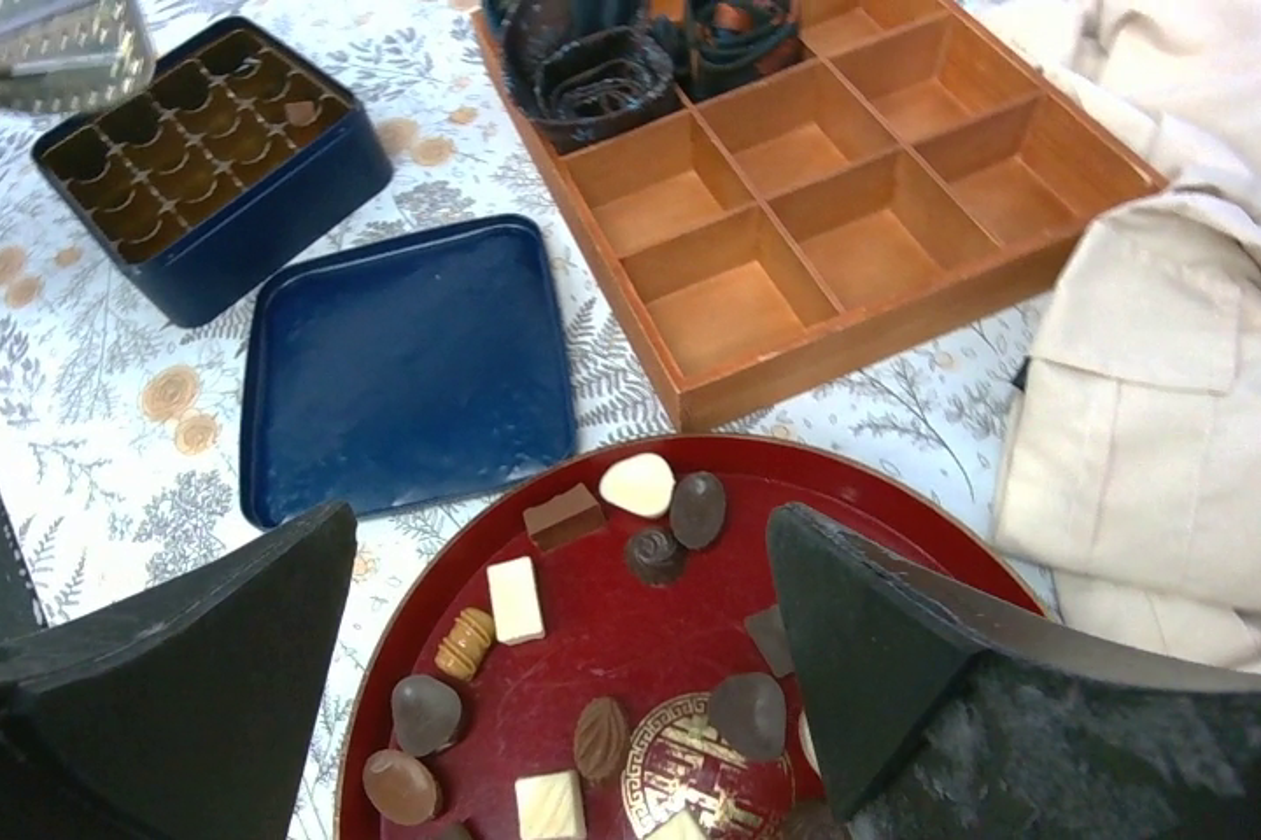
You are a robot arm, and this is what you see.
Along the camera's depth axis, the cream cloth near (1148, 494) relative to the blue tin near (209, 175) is closer.
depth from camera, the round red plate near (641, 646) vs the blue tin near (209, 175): closer
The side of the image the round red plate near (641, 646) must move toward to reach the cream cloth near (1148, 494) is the right.
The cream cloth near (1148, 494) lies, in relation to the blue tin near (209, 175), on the right side of it in the image.
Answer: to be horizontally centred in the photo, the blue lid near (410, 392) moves right.
